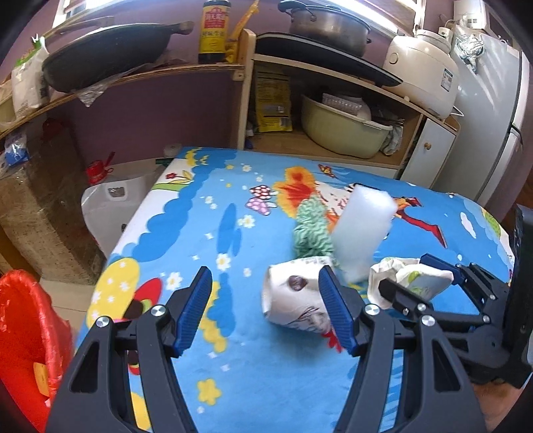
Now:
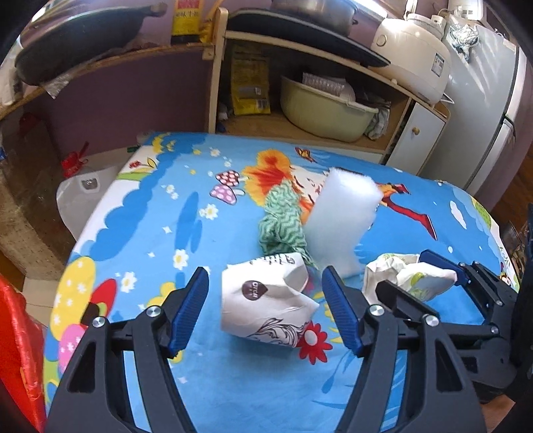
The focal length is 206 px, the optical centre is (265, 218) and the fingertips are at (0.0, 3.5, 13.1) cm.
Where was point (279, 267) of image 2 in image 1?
[315, 266]
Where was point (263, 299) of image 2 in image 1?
[304, 291]
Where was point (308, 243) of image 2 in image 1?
[335, 248]
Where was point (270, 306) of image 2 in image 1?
[310, 296]
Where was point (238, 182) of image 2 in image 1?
[270, 196]
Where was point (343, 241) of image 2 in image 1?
[364, 248]
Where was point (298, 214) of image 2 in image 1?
[326, 224]
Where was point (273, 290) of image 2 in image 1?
[312, 283]
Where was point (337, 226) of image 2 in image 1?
[359, 235]
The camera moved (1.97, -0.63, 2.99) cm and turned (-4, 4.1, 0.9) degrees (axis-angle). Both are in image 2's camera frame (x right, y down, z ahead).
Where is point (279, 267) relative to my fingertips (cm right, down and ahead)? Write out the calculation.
In image 1: (315, 266)
Lens distortion: small
Corrected for the turn = (315, 266) rotated by (4, -4.1, -0.9) degrees = (300, 250)
Parallax in x = 300 - 279 = 21 px
Pixels from centre = 300 - 265 = 35 px
Depth = (focal length · move right - pixels from centre · move ahead) / parallax = (206 · 1.97 - 35 · 2.99) / 21 = (405.82 - 104.65) / 21 = 301.17 / 21 = 14.3 cm
Right of the camera = (x - centre x) · depth / focal length = (279 - 265) · 14.3 / 206 = 1.0 cm
Down from the camera = (y - centre y) · depth / focal length = (267 - 218) · 14.3 / 206 = 3.4 cm
From the fingertips = (right, down, depth) - fingertips = (1.0, 3.4, 14.3) - (0.0, 3.5, 13.1) = (1.0, -0.1, 1.2) cm
If I closed now, would that point be between the fingertips? maybe
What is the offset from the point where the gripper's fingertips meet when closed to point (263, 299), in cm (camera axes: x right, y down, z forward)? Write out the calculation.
In image 1: (304, 291)
Lens distortion: too large to triangulate
Estimated depth ≈ 11.5 cm
Right of the camera ≈ -0.1 cm
Down from the camera ≈ 4.8 cm
From the fingertips = (right, down, depth) - fingertips = (-0.1, 4.8, 11.5) - (0.0, 3.5, 13.1) = (-0.1, 1.3, -1.6) cm
If I closed now, would that point be between the fingertips? yes
